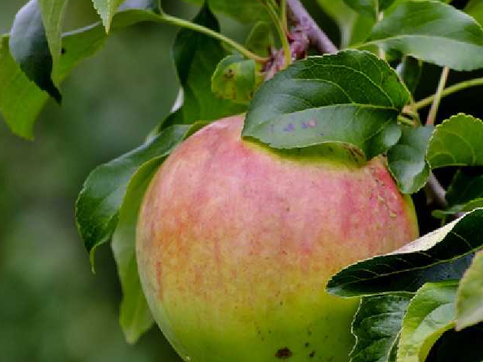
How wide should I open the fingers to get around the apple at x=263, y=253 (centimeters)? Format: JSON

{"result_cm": 8}

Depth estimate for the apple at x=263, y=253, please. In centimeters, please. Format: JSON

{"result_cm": 42}

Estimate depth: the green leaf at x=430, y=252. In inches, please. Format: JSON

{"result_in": 16}

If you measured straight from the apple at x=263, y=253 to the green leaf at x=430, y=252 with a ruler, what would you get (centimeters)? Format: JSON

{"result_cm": 5}

